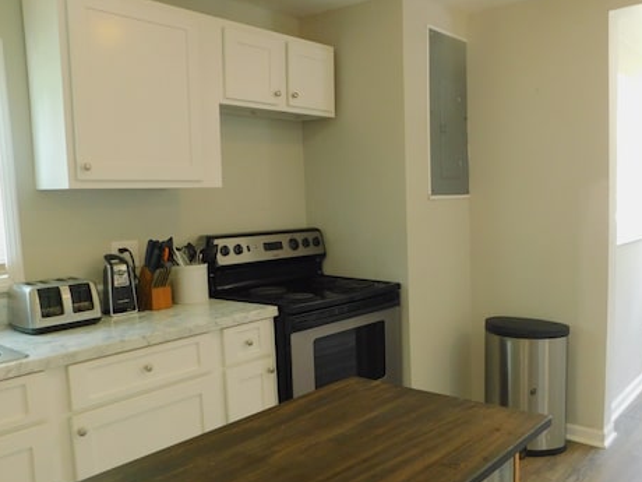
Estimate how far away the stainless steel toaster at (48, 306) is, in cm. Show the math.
Opposite edges: (7, 310), (100, 301)
True size: about 34.7 cm
Size in the image = sqrt((100 - 7)^2 + (310 - 301)^2) = 93 px
Focal length: about 590 px
Distance = focal length * true size / size in the image = 590 * 34.7 / 93 = 220.1 cm
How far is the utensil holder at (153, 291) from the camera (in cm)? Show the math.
Opposite edges: (159, 268), (159, 310)
True size: about 18.4 cm
Size in the image = 310 - 268 = 42 px
Distance = focal length * true size / size in the image = 590 * 18.4 / 42 = 258.5 cm
